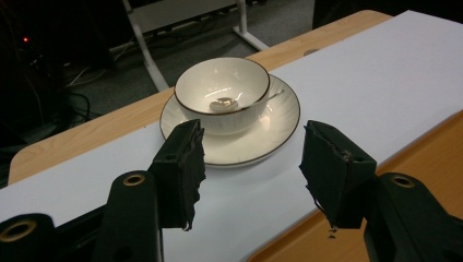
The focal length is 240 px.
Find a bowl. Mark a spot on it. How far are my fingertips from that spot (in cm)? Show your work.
Where the fingertips would meet: at (251, 146), depth ≈ 11.4 cm
Bowl: at (232, 78), depth ≈ 32.3 cm
Ahead = object depth − fingertip depth = 32.3 − 11.4 = 20.9 cm
Right of the fingertips ≈ -0.9 cm
Down from the fingertips ≈ -8.0 cm
Total distance = √(ahead² + right² + down²) = √(20.9² + (-0.9)² + (-8.0)²) = 22.4 cm
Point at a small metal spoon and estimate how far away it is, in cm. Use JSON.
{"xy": [225, 104], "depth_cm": 31.7}
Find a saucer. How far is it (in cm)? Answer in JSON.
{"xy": [240, 150], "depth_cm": 29.0}
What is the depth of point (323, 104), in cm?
34.1
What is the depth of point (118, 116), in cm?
40.3
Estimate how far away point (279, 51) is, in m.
0.487
